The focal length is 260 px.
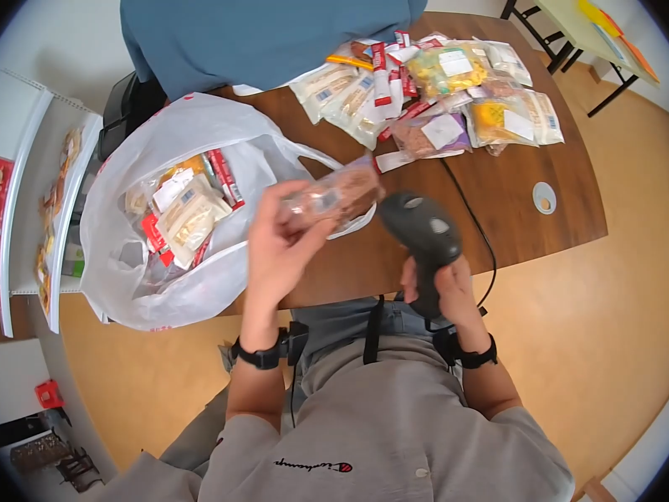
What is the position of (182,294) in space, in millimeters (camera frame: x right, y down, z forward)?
(-264, 76, 384)

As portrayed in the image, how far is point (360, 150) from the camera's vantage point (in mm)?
383

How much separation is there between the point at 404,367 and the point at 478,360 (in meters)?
0.117

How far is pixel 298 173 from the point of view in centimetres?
38.8

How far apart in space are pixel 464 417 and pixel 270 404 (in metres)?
0.289

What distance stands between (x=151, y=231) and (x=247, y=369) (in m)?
0.300

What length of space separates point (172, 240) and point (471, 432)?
19.41 inches

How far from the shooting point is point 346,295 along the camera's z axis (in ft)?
1.212

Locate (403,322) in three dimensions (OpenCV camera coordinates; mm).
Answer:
(131, 137, 466)

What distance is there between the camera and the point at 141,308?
13.60 inches

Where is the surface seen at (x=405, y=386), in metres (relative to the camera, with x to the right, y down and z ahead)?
(0.100, 0.192, 0.318)

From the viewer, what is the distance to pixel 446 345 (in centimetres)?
36.7

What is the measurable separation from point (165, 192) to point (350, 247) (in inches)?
12.93

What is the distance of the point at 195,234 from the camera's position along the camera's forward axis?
0.364 metres

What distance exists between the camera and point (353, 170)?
0.907 ft

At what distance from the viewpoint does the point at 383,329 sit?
0.476 meters

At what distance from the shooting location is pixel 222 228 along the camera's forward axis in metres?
0.398
